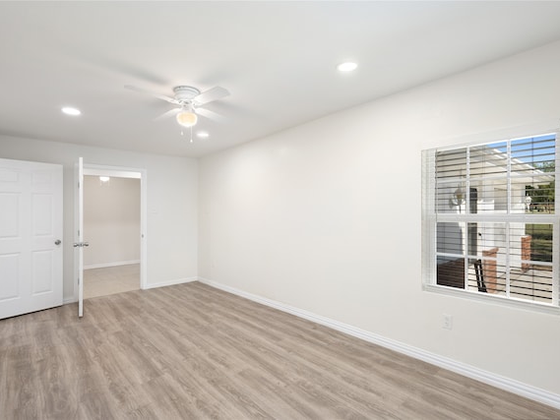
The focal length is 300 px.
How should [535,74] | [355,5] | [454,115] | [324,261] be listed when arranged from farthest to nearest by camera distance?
[324,261]
[454,115]
[535,74]
[355,5]

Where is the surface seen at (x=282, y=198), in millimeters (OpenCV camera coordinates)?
(43, -167, 4246)

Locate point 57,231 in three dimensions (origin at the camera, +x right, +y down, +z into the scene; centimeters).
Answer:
(-333, 32, 449)

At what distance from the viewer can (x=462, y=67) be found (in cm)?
241

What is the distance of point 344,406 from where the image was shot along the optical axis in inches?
83.9

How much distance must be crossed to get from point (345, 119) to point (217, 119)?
1556 mm

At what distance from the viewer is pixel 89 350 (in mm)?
3051

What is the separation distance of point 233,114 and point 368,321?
9.03ft

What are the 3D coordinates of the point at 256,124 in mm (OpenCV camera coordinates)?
(-307, -1116, 3902)

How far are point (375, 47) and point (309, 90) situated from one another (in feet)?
2.68

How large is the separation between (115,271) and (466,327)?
23.5 ft

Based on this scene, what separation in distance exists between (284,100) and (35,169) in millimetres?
3783

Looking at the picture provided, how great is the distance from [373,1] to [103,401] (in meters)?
3.22

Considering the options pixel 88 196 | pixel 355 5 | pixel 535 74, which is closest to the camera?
pixel 355 5

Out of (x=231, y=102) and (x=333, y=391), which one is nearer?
(x=333, y=391)

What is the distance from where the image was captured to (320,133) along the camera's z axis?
3.68 m

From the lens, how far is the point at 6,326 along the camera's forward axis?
376 centimetres

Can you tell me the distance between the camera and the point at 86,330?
359 centimetres

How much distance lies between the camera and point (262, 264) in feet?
15.1

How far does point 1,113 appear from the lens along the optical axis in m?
3.37

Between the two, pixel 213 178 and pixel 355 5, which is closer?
pixel 355 5

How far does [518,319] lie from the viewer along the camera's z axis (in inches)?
87.3
